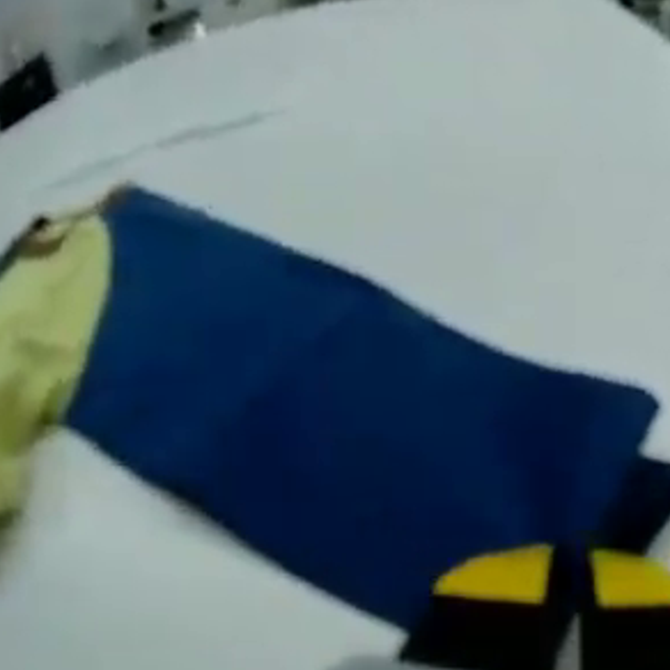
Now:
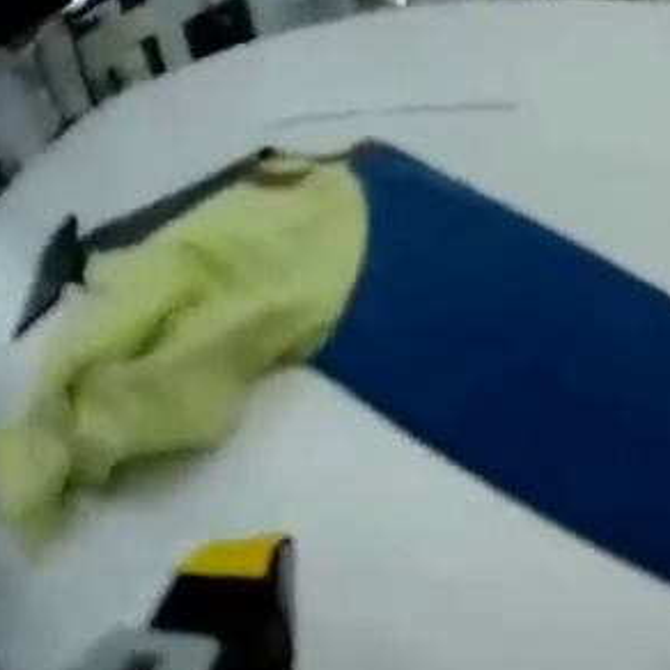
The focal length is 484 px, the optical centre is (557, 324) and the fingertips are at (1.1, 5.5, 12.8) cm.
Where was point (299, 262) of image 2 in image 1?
[47, 325]
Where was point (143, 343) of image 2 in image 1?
out of view
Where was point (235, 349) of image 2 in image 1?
out of view
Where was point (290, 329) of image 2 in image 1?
[39, 391]
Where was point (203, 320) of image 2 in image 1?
out of view
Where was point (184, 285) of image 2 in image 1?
out of view
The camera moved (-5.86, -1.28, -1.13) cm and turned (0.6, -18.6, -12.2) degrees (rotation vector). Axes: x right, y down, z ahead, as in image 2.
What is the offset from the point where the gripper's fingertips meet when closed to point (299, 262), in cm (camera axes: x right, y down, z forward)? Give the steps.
Match in image 1: (47, 325)
Lens distortion: too large to triangulate
Depth by eye ~ 23.7 cm
Right of the camera ~ -14.2 cm
Down from the camera ~ -3.4 cm
From the fingertips = (right, down, depth) - fingertips = (-14.2, -3.4, 23.7) - (1.1, 5.5, 12.8) = (-15.3, -8.9, 10.9) cm
Between the fingers? no
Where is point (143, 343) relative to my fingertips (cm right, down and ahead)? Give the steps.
Match in image 1: out of view, so can't triangulate
Depth by eye ~ 19.1 cm
Right of the camera ~ -22.5 cm
Down from the camera ~ 1.0 cm
From the fingertips = (right, down, depth) - fingertips = (-22.5, 1.0, 19.1) - (1.1, 5.5, 12.8) = (-23.6, -4.5, 6.3) cm
Between the fingers? no
